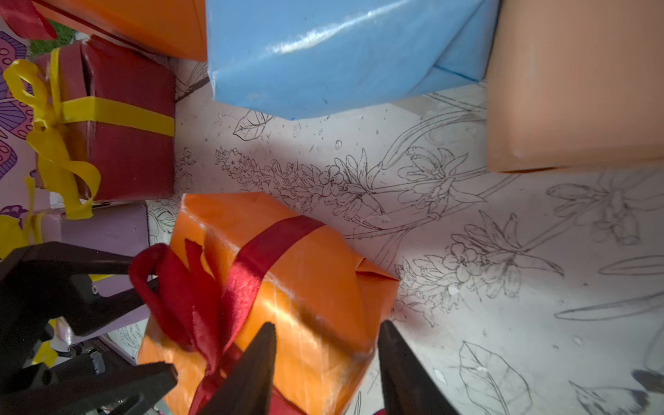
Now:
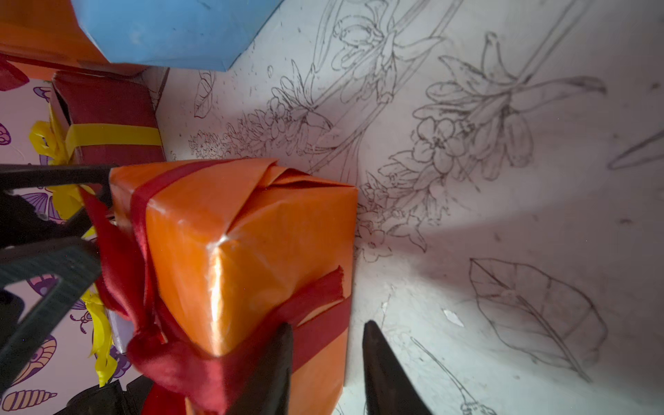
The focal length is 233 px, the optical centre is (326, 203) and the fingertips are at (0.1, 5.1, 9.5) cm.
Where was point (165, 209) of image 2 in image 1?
[293, 293]
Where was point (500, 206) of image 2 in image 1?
[491, 315]
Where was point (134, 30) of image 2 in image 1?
[256, 93]
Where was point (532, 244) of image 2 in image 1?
[504, 344]
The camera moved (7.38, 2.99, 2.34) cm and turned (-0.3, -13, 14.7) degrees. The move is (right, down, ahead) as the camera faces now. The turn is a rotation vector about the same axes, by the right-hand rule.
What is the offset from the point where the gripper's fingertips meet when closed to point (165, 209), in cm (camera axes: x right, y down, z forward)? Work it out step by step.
In image 1: (293, 293)
Lens distortion: small
Corrected for the turn = (293, 293) rotated by (0.3, 13, -14.7) degrees = (369, 291)
Shift in x = 369 - 165 = 204 px
Pixels from centre = 369 - 326 = 43 px
Depth = (focal length · move right - pixels from centre · move ahead) / shift = (233 · 7.38 - 43 · 2.34) / 204 = (1719.54 - 100.62) / 204 = 1618.92 / 204 = 7.9 cm
Right of the camera = (x - centre x) · depth / focal length = (165 - 326) · 7.9 / 233 = -5.5 cm
Down from the camera = (y - centre y) · depth / focal length = (209 - 203) · 7.9 / 233 = 0.2 cm
Offset = (right, down, depth) - fingertips = (-5.5, 0.2, 7.9) - (0.1, 5.1, 9.5) = (-5.6, -4.9, -1.6) cm
Is that point where the fingertips would close? no
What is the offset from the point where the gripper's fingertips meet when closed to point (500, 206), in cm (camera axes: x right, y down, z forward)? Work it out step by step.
In image 1: (491, 315)
Lens distortion: small
Corrected for the turn = (491, 315) rotated by (0.3, 13, -14.7) degrees = (618, 276)
Shift in x = 618 - 500 = 118 px
Pixels from centre = 618 - 326 = 292 px
Depth = (focal length · move right - pixels from centre · move ahead) / shift = (233 · 7.38 - 292 · 2.34) / 118 = (1719.54 - 683.28) / 118 = 1036.26 / 118 = 8.8 cm
Right of the camera = (x - centre x) · depth / focal length = (500 - 326) · 8.8 / 233 = 6.6 cm
Down from the camera = (y - centre y) · depth / focal length = (206 - 203) · 8.8 / 233 = 0.1 cm
Offset = (right, down, depth) - fingertips = (6.6, 0.1, 8.8) - (0.1, 5.1, 9.5) = (6.5, -5.0, -0.7) cm
Is that point where the fingertips would close? no
